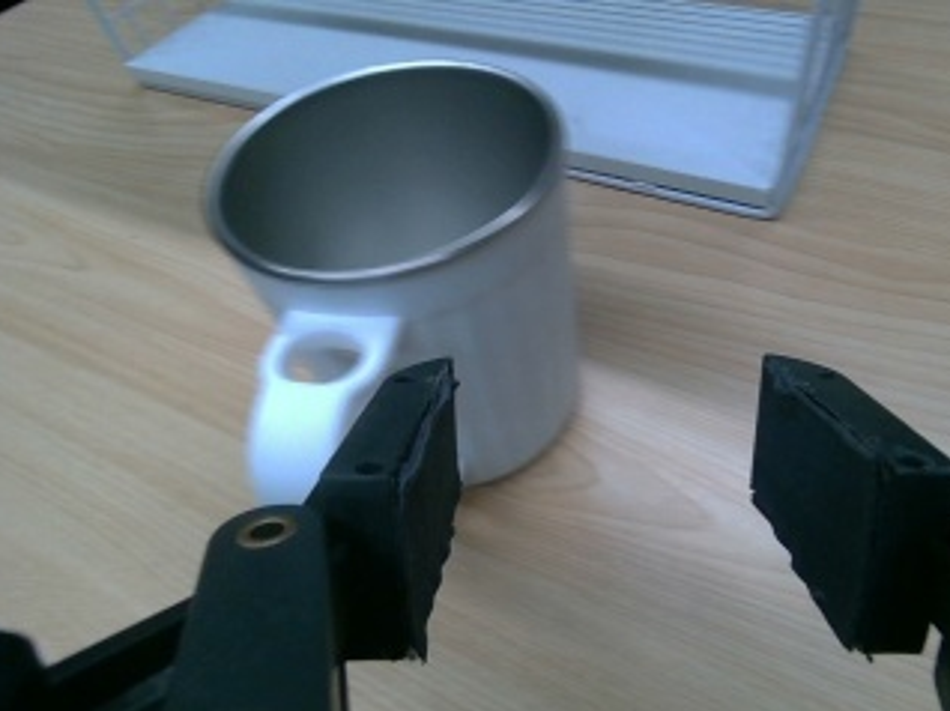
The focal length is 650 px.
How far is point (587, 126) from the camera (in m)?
0.30
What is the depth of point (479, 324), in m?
0.15
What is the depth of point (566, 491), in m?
0.21
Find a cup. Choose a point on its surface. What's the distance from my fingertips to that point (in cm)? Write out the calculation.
Where the fingertips would meet: at (603, 395), depth ≈ 11.2 cm
Cup: at (386, 186), depth ≈ 18.6 cm
Forward = object depth - fingertip depth = 18.6 - 11.2 = 7.4 cm
Right of the fingertips ≈ -5.6 cm
Down from the fingertips ≈ -5.6 cm
Straight-line distance = √(forward² + right² + down²) = √(7.4² + (-5.6)² + (-5.6)²) = 10.8 cm
